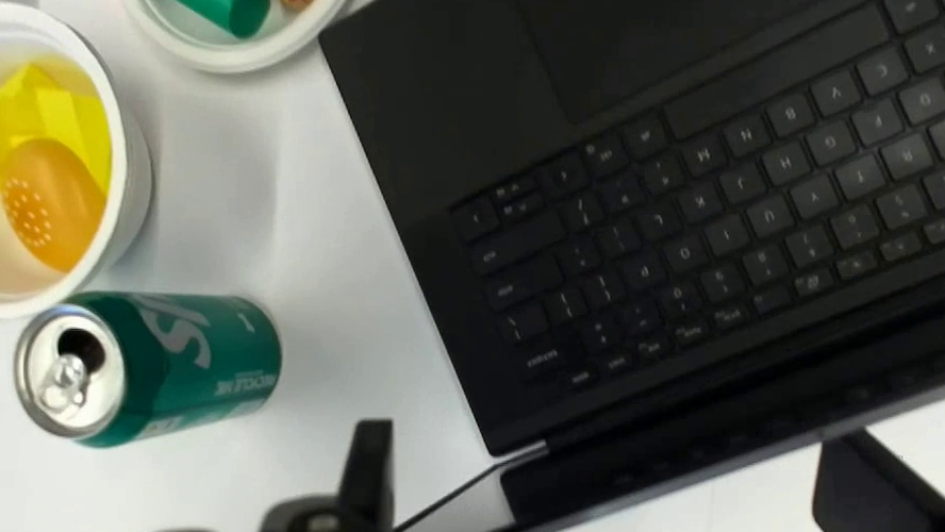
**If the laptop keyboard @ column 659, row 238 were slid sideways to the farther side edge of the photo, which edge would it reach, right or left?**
left

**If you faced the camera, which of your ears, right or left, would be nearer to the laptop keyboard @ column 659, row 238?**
left

